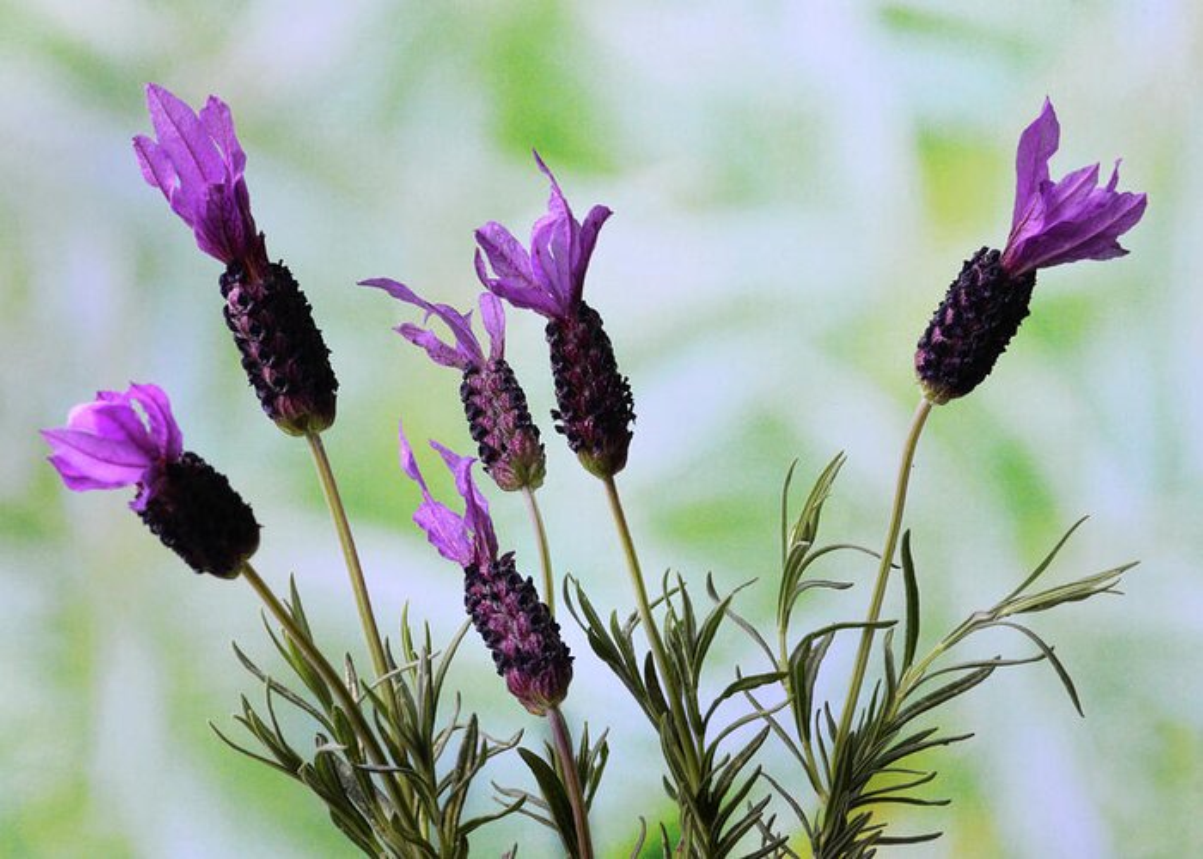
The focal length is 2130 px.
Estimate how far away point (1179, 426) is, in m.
0.366
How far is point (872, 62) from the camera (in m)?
0.362
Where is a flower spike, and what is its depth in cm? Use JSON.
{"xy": [1018, 265], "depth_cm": 29.1}
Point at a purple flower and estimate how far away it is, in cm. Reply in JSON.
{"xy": [566, 325], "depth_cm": 28.7}
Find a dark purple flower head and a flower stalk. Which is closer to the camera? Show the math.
Dark purple flower head: at (157, 476), depth ≈ 25.9 cm
Flower stalk: at (884, 569), depth ≈ 29.8 cm
Comparison: 25.9 < 29.8
Closer: dark purple flower head
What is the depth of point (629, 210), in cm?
36.1
